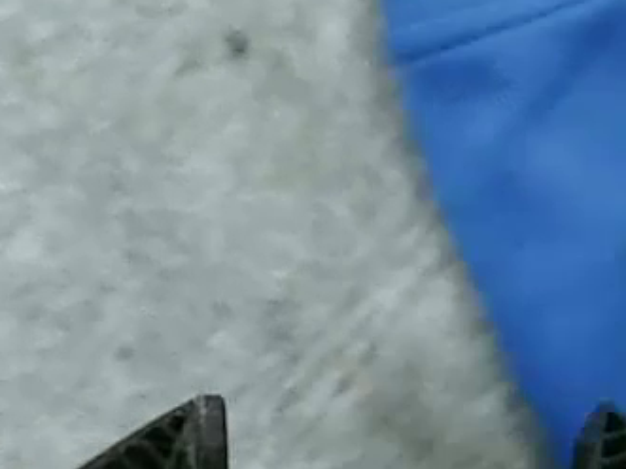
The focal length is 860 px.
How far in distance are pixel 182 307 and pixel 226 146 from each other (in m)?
0.037

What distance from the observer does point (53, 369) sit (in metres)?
0.190

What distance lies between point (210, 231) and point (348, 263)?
3.2 cm

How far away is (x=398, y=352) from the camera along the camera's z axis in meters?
0.191

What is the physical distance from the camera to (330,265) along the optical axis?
19.2 cm

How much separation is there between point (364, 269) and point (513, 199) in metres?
0.035

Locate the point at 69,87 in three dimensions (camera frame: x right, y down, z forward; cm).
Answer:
(-5.5, -3.3, 19.3)

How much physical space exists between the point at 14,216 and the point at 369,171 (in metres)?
0.080

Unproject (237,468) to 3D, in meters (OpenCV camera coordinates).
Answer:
(-0.017, 0.052, 0.188)

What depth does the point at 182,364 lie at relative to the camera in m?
0.189

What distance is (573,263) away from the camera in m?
0.185

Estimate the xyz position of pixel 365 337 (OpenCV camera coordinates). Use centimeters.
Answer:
(1.2, 2.3, 19.1)

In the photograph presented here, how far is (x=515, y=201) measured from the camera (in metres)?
0.188

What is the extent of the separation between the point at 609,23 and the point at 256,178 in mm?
81

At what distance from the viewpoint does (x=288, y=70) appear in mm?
195

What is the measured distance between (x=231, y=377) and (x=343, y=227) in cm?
4.1

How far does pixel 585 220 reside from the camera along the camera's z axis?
7.31 inches

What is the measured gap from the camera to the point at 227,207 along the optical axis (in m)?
0.192
